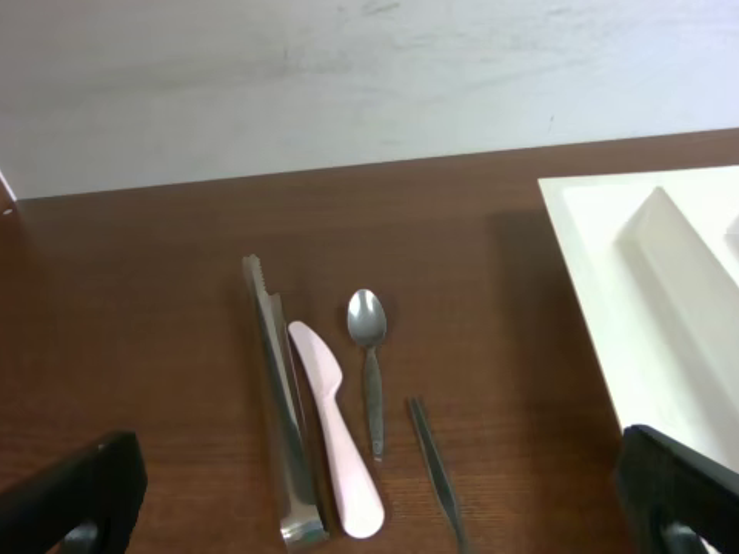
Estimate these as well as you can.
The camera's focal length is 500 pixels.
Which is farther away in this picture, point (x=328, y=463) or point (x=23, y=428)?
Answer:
point (x=23, y=428)
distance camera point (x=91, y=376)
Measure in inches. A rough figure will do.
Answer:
15
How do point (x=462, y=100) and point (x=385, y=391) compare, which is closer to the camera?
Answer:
point (x=385, y=391)
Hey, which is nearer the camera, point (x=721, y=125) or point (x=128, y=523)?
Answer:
point (x=128, y=523)
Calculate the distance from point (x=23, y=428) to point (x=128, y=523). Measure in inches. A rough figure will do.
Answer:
12
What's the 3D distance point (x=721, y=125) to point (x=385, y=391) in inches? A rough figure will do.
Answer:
21
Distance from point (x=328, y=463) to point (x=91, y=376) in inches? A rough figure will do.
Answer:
8
